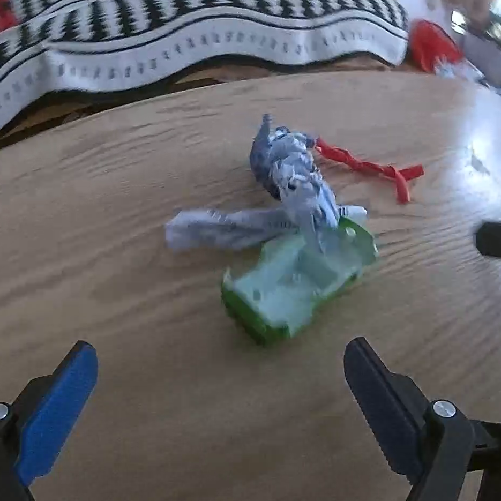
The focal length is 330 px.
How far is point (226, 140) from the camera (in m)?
0.240
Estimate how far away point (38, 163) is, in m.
0.240
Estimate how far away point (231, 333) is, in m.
0.145
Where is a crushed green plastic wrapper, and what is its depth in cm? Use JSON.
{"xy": [274, 300], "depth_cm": 12.3}
